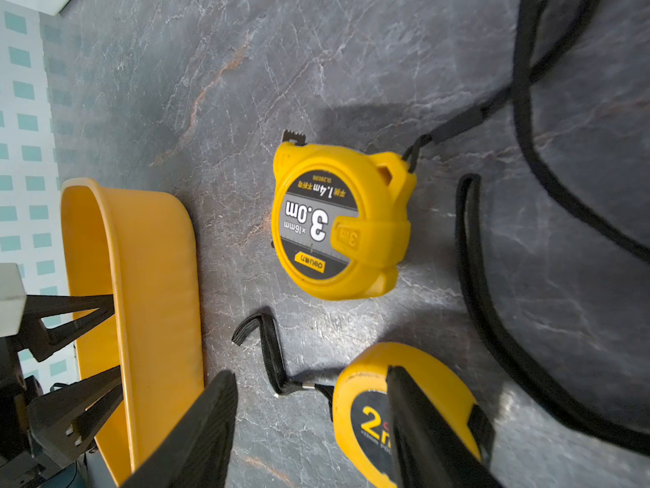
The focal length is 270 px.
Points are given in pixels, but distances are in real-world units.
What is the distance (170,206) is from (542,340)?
0.767 ft

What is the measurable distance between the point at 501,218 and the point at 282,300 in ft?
0.402

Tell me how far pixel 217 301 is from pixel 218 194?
0.264 feet

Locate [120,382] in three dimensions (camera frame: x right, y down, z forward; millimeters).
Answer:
(-165, 104, 212)

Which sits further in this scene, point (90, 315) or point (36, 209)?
point (36, 209)

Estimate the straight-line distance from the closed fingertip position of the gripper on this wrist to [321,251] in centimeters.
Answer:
4.7

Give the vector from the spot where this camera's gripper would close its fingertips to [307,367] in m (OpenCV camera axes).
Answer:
(-0.006, 0.022, 0.071)

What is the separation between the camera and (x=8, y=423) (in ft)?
0.573

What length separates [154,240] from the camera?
18.9cm

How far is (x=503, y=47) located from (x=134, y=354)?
0.808 feet

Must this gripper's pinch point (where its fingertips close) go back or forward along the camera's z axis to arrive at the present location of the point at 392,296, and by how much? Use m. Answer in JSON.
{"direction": "forward", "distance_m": 0.032}

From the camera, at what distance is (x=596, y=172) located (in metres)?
0.085

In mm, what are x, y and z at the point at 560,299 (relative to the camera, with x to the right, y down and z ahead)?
(76, 16, 94)

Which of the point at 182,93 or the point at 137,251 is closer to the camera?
the point at 137,251

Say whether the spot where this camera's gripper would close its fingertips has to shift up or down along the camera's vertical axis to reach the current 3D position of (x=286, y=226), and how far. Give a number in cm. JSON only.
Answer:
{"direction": "up", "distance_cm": 5.5}

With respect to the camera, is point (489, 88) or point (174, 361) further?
point (174, 361)

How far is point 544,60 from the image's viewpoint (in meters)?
0.086

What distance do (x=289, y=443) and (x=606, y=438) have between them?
0.162 metres

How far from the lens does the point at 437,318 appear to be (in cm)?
11.8

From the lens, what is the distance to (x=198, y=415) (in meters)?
0.070

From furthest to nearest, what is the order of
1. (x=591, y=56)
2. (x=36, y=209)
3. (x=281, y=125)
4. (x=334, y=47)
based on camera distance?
(x=36, y=209), (x=281, y=125), (x=334, y=47), (x=591, y=56)

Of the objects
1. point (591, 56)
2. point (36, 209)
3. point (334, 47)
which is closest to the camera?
point (591, 56)

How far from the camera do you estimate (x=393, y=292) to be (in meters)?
0.128

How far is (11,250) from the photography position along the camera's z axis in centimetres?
55.1

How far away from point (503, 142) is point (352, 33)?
79 mm

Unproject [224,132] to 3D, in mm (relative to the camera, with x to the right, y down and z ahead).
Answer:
(-72, -74, 188)

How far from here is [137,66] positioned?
0.846ft
